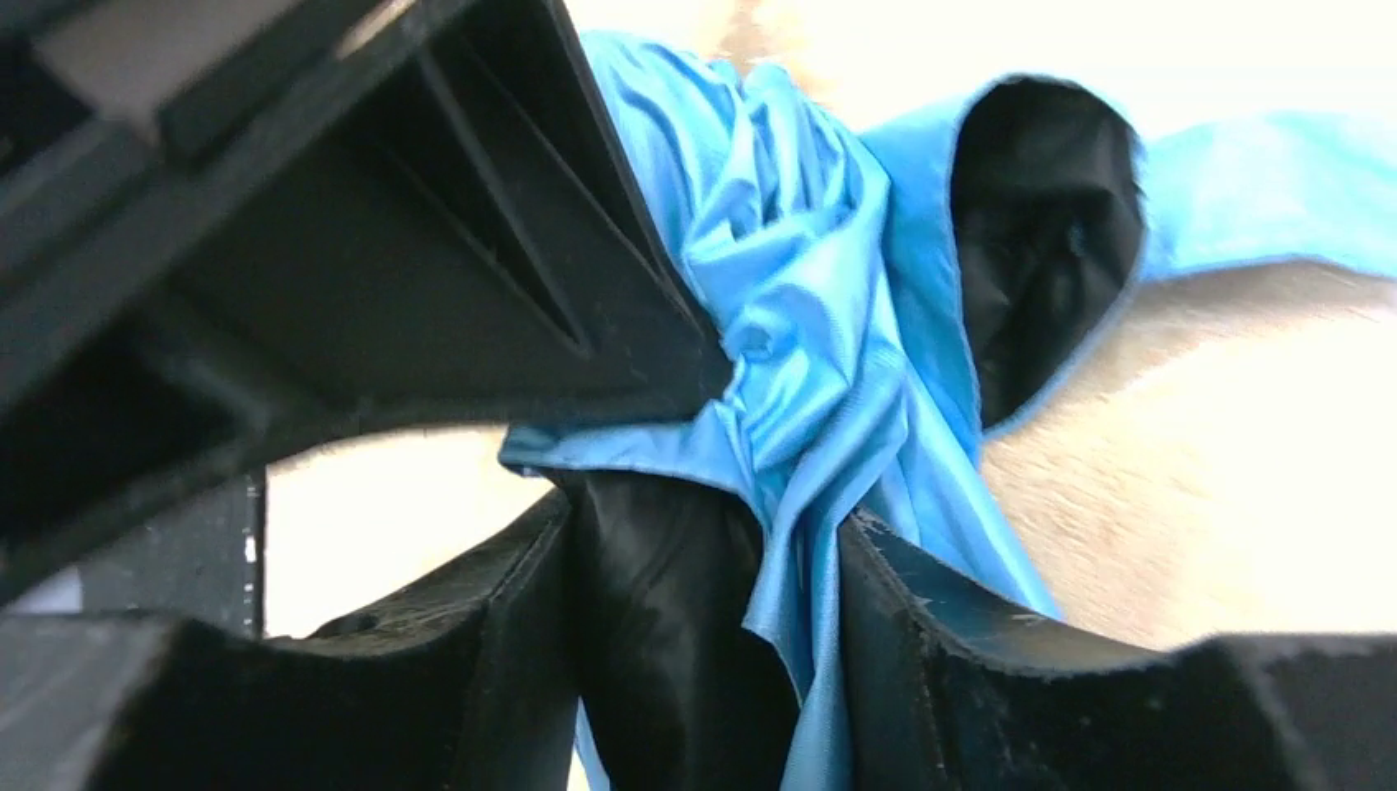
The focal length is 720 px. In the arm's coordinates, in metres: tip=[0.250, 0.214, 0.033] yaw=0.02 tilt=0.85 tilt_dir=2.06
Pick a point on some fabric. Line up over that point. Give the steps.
Fabric: at (803, 210)
Going straight down, the gripper lands at: (760, 504)
Error right in the image: about 0.023 m
Error up in the image: about 0.063 m
Image right, in the arm's axes = (cos(yaw), sin(yaw)) = (cos(0.02), sin(0.02)) = (1.000, 0.020)
Image up, in the arm's axes = (-sin(yaw), cos(yaw)) = (-0.020, 1.000)
Move = error right * image right + error up * image up = 0.023 * (1.000, 0.020) + 0.063 * (-0.020, 1.000) = (0.022, 0.063) m
New position = tip + move = (0.250, 0.214) + (0.022, 0.063) = (0.272, 0.277) m
Length of the move = sqrt(0.022^2 + 0.063^2) = 0.067 m
Lined up already (within 0.02 m)? 0.067 >= 0.02, so no
